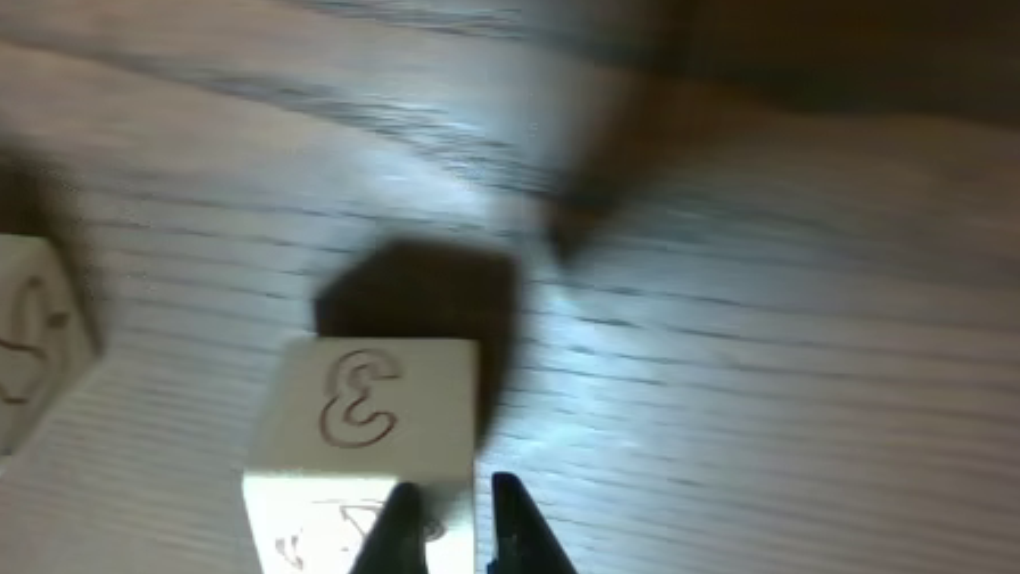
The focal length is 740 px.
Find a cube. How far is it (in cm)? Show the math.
Location: (369, 406)
Opposite edges: (244, 476), (472, 476)
Span in the image = 472 - 244 = 228 px
Physical span: about 3.0 cm
Distance = focal length * physical span / span in the image = 740 * 3.0 / 228 = 9.7 cm
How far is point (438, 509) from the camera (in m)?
0.096
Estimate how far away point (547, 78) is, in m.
0.093
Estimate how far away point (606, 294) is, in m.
0.108
